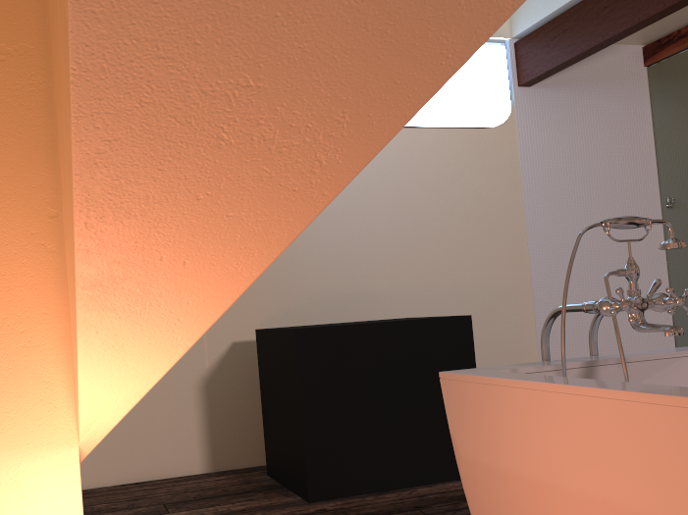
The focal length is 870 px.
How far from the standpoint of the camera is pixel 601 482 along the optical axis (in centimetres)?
159

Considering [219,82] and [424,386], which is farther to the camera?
[424,386]

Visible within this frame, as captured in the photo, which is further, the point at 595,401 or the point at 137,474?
the point at 137,474

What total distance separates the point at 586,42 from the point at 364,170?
1465 mm

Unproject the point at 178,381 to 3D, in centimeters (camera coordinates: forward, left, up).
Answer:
(476, 90, -67)

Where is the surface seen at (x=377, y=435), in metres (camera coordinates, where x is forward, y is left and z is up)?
(3.92, -0.15, -0.81)

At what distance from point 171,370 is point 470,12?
403 centimetres

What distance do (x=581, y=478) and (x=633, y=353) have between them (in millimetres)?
812

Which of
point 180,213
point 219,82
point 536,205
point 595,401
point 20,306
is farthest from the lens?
point 536,205

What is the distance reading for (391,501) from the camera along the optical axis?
3708mm

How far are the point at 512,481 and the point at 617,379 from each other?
1.64 ft

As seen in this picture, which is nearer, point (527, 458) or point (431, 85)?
point (431, 85)

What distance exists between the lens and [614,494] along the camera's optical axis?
1554 mm

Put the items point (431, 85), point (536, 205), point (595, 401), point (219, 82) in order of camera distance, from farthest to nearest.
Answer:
point (536, 205) → point (595, 401) → point (431, 85) → point (219, 82)

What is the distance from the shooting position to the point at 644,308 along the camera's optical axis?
2.08m

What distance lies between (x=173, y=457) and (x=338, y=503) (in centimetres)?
132

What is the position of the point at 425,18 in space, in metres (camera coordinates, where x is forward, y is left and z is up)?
(0.97, -0.09, 0.27)

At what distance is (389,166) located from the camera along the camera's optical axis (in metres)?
5.27

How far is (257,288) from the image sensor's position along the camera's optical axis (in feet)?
16.2

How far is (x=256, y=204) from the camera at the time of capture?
3.89 ft

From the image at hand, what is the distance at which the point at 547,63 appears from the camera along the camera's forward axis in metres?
5.28

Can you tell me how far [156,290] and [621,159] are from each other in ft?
16.5

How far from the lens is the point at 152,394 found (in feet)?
15.5
